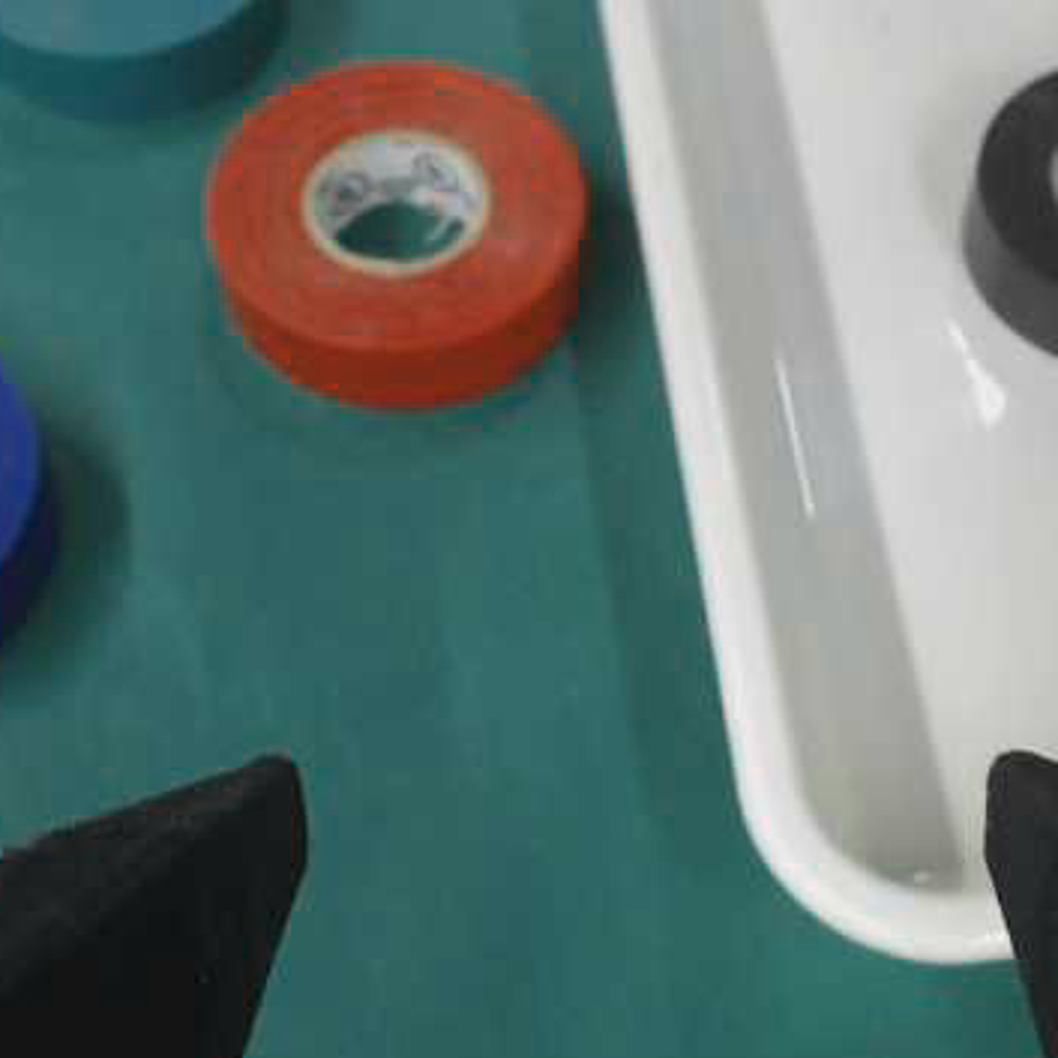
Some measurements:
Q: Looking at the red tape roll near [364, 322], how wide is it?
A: 7.0 cm
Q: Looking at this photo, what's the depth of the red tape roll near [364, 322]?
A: 35.9 cm
